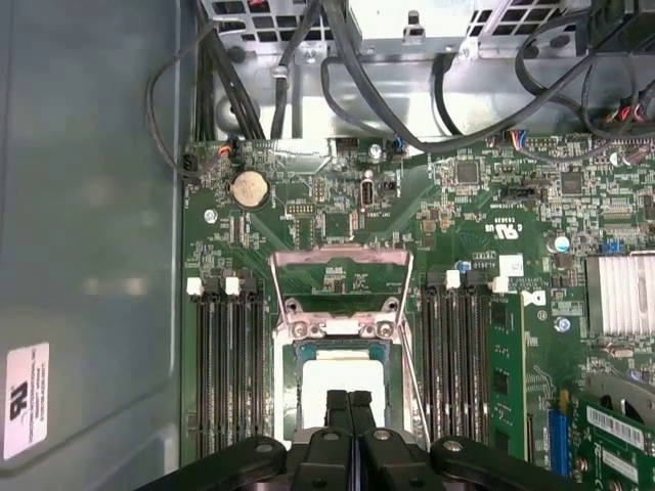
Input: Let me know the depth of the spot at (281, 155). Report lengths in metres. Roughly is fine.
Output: 0.23
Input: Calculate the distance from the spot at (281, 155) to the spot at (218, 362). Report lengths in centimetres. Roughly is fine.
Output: 12
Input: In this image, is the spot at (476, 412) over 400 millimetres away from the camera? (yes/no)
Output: no
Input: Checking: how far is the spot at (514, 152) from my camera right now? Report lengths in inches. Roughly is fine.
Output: 9
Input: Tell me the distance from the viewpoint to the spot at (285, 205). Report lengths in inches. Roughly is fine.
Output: 9
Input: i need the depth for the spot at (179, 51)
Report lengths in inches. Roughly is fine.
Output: 8
